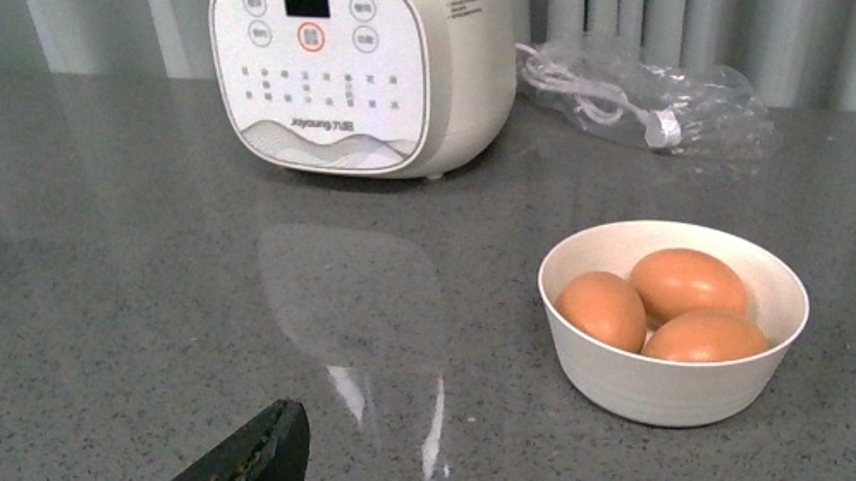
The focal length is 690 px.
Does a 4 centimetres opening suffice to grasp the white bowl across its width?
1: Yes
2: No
2
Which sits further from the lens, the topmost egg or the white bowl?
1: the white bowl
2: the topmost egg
2
